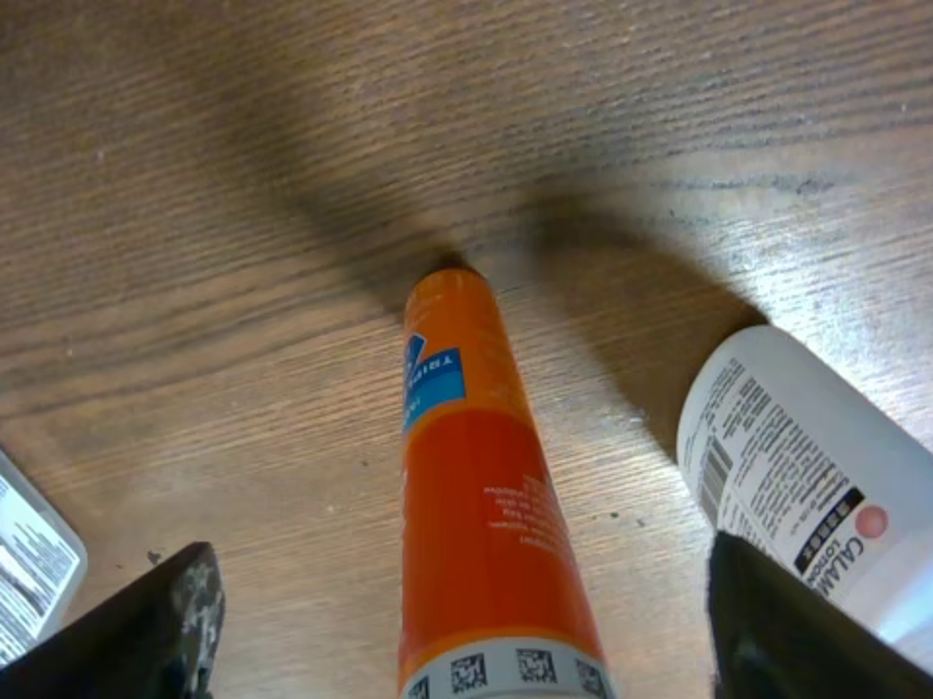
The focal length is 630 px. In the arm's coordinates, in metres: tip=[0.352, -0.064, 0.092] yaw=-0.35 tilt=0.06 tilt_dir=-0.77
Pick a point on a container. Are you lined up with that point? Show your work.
Container: pixel (815, 478)
Spot straight below the gripper: (423, 312)
Gap right in the image ≈ 0.088 m
Gap up in the image ≈ -0.016 m
Image right, in the arm's axes = (cos(yaw), sin(yaw)) = (cos(-0.35), sin(-0.35)) = (0.939, -0.343)
Image up, in the arm's axes = (-sin(yaw), cos(yaw)) = (0.343, 0.939)
Move = gap right · image right + gap up · image up = 0.088 · (0.939, -0.343) + (-0.016) · (0.343, 0.939) = (0.077, -0.045) m
New position = tip + move = (0.352, -0.064) + (0.077, -0.045) = (0.429, -0.109) m
Distance to move = √(0.077² + (-0.045)²) = 0.089 m
Lined up (within 0.02 m)? 0.089 ≥ 0.02, so no
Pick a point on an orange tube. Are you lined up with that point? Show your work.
Orange tube: pixel (498, 630)
Spot straight below the gripper: (423, 312)
Gap right in the image ≈ 0.006 m
Gap up in the image ≈ 0.012 m (as if seen from straight overhead; perspective puts the point's pixel below the landing spot)
Image right, in the arm's axes = (cos(yaw), sin(yaw)) = (cos(-0.35), sin(-0.35)) = (0.939, -0.343)
Image up, in the arm's axes = (-sin(yaw), cos(yaw)) = (0.343, 0.939)
Move = gap right · image right + gap up · image up = 0.006 · (0.939, -0.343) + 0.012 · (0.343, 0.939) = (0.010, 0.009) m
New position = tip + move = (0.352, -0.064) + (0.010, 0.009) = (0.362, -0.055) m
Distance to move = √(0.010² + 0.009²) = 0.013 m
Lined up (within 0.02 m)? 0.013 < 0.02, so yes
